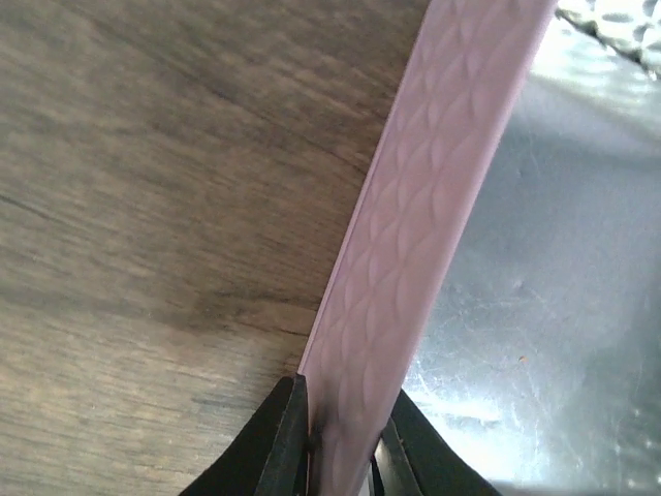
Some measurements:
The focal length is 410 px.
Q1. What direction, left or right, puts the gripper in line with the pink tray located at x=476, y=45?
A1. right

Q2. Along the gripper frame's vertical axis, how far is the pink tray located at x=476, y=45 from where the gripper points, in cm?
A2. up 7.5

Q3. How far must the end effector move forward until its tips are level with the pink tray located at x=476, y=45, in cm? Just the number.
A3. 0.9

